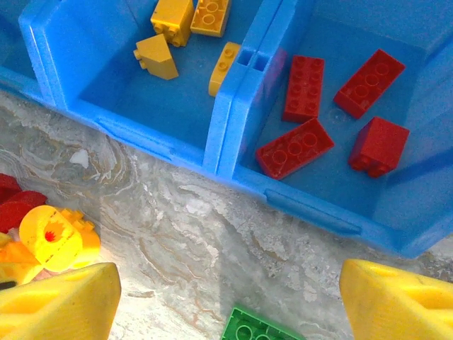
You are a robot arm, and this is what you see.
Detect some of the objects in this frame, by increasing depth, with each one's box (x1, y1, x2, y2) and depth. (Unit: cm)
blue plastic bin: [0, 0, 453, 257]; 22.0 cm
yellow toy brick: [19, 205, 101, 272]; 23.1 cm
red toy brick: [348, 117, 410, 178]; 23.6 cm
red toy brick: [0, 202, 34, 233]; 24.3 cm
red toy brick: [256, 119, 334, 179]; 25.0 cm
red toy brick: [334, 50, 405, 119]; 26.1 cm
red toy brick: [5, 191, 47, 208]; 26.3 cm
red toy brick: [0, 174, 21, 203]; 26.3 cm
red toy brick: [282, 55, 324, 123]; 26.4 cm
yellow toy brick: [134, 34, 178, 80]; 26.9 cm
yellow toy brick: [208, 42, 241, 96]; 27.6 cm
yellow toy brick: [151, 0, 194, 47]; 27.9 cm
yellow toy brick: [190, 0, 231, 38]; 28.8 cm

